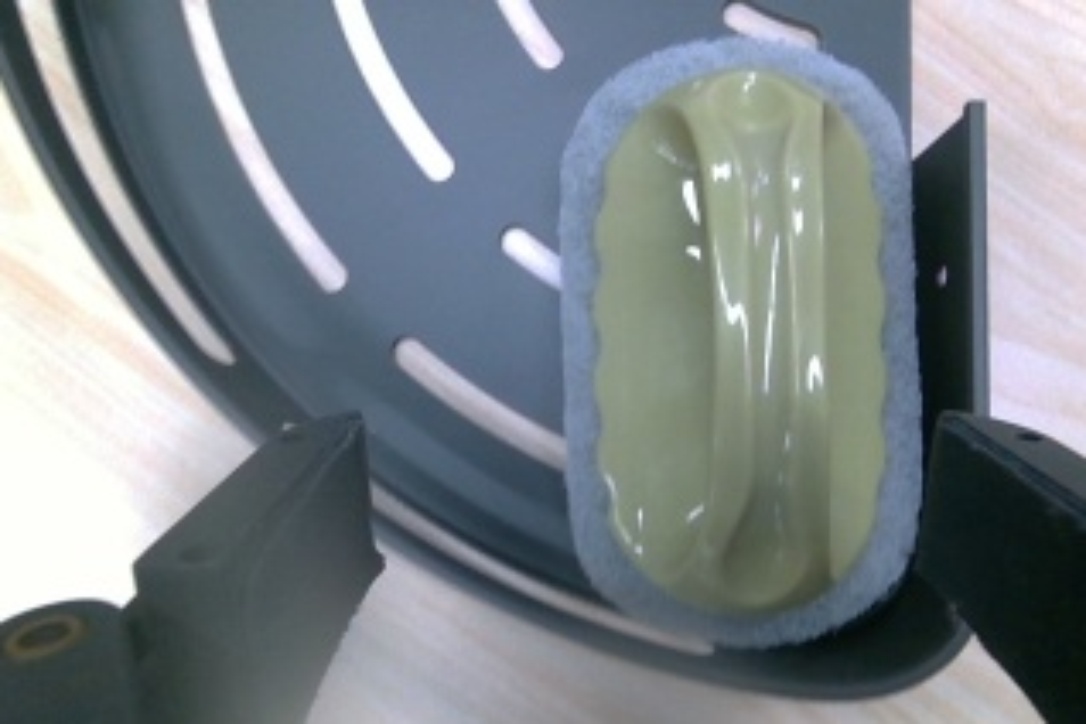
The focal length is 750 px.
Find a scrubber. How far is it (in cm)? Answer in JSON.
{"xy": [739, 271], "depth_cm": 14.8}
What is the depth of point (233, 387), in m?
0.170
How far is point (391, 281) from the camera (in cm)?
19.5
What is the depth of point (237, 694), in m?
0.067
